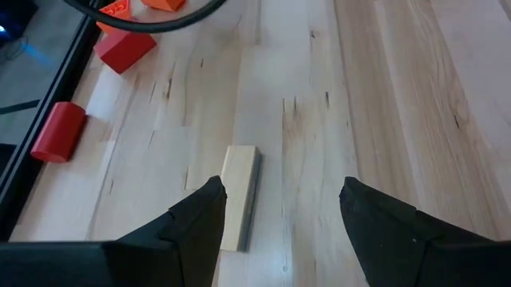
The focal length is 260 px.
### What is the current distance between the fingertips and the tan oblong block?
(a) 7.6 cm (b) 13.7 cm
a

